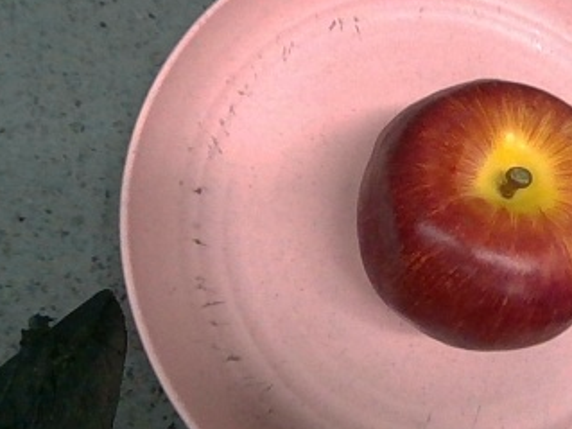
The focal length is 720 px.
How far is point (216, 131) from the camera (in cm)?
25.0
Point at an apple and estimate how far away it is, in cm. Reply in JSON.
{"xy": [486, 198], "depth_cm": 18.8}
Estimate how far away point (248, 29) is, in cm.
25.7
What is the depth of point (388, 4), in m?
0.28
